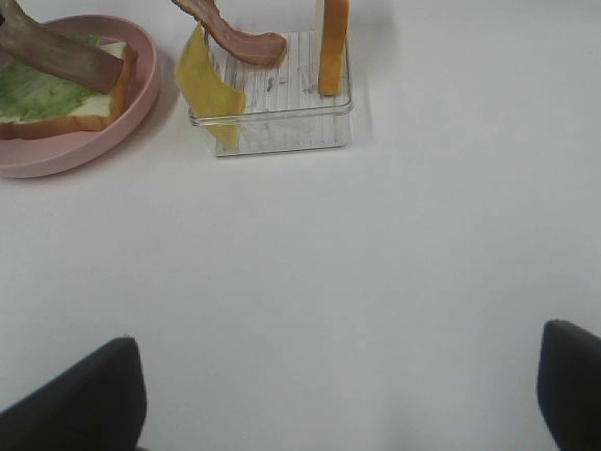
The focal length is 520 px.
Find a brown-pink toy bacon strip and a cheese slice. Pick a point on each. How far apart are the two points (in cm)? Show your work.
Brown-pink toy bacon strip: at (45, 50), depth ≈ 45.2 cm
Cheese slice: at (336, 41), depth ≈ 43.7 cm
Gap across the image ≈ 25.1 cm
Depth gap = 45.2 - 43.7 = 1.5 cm
Total distance = √(gap across the image² + depth gap²) = √(25.1² + 1.5²) = 25.1 cm
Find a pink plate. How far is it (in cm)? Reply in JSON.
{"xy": [24, 157], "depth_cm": 46.2}
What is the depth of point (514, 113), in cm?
45.1
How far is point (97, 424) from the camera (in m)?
0.098
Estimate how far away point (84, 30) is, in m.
0.544
